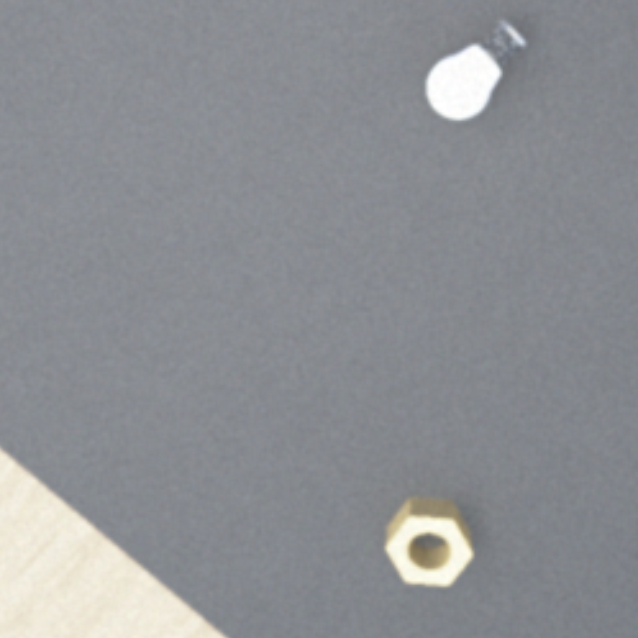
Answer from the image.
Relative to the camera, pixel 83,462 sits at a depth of 461mm.
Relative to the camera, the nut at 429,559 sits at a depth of 448mm.
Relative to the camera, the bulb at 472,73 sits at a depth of 356mm.
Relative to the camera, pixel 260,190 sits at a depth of 403mm.
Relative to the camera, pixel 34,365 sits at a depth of 445mm.
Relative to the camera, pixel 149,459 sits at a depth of 456mm.
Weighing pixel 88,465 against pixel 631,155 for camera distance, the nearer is pixel 631,155.
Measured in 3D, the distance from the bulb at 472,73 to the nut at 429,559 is 220mm.
